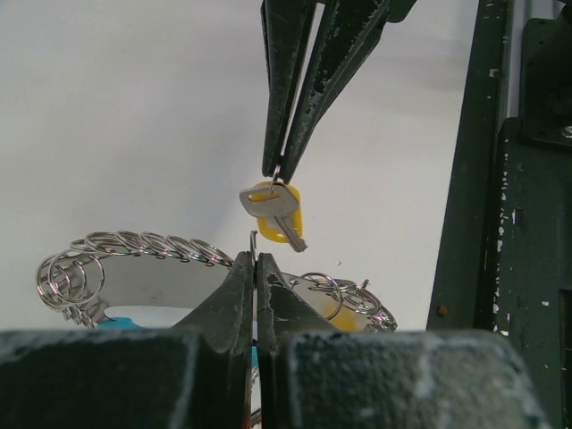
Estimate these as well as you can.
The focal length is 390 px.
The distance from the camera to the spot at pixel x=476, y=180 comes out to thirty-five centimetres.
The z-distance from the camera to the yellow-headed key @ x=273, y=211 is seventeen centimetres.
The camera sees the spot at pixel x=517, y=163 at a depth of thirty-four centimetres.
Between the spot at pixel x=71, y=84 and the spot at pixel x=537, y=289, the greater distance from the camera belongs to the spot at pixel x=71, y=84.
The distance from the camera to the spot at pixel x=361, y=214 is thirty-three centimetres.
From where the picture was taken, the spot at pixel x=324, y=265 is about thirty centimetres away.
